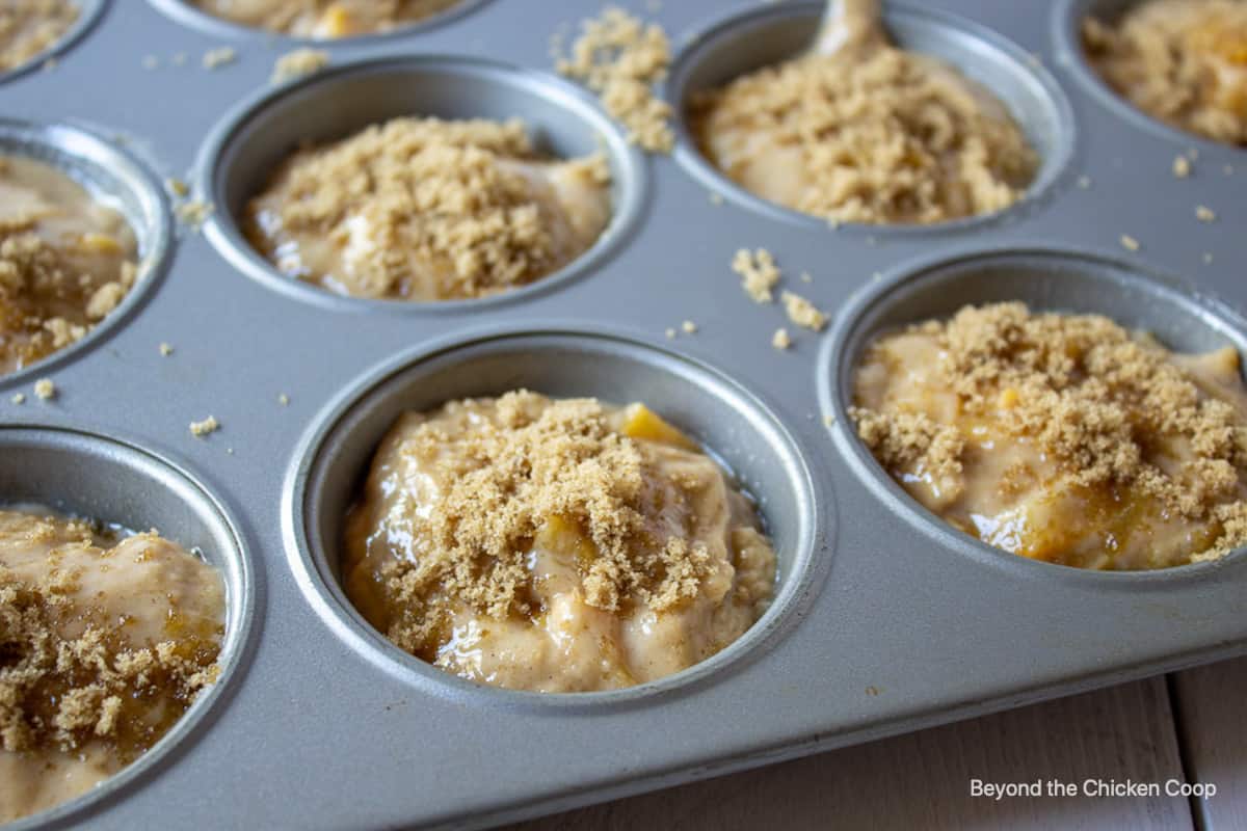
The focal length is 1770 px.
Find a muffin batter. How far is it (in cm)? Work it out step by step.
Pixel: (555, 544)
Edge pixels: (349, 523), (772, 570)
Span in pixels = √((772 − 349)² + (570 − 523)²) = 426 px
True span ≈ 5.8 cm
Depth = focal length × true span / span in pixels = 1770 × 5.8 / 426 = 24.1 cm
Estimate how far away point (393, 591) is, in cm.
24.2
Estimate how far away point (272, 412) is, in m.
0.252
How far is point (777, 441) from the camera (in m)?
0.255
